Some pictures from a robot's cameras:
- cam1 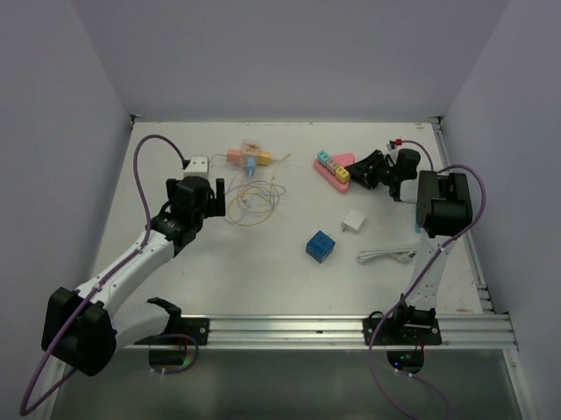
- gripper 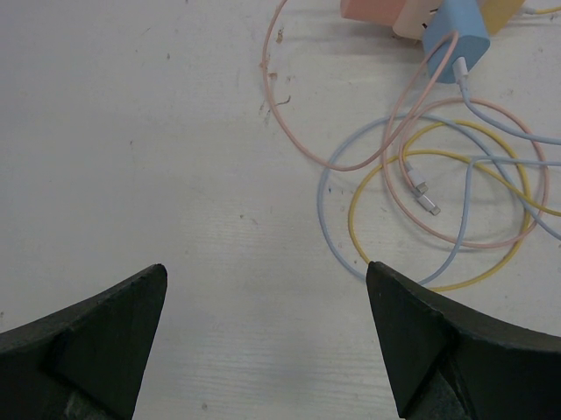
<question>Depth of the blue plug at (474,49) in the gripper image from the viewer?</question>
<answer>9.2in.</answer>
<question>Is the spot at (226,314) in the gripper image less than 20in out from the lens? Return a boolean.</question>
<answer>True</answer>
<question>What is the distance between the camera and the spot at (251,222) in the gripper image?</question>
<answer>11.3in.</answer>
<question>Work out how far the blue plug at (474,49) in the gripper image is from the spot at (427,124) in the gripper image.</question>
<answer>2.8in.</answer>
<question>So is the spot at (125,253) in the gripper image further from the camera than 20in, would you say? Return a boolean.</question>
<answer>False</answer>
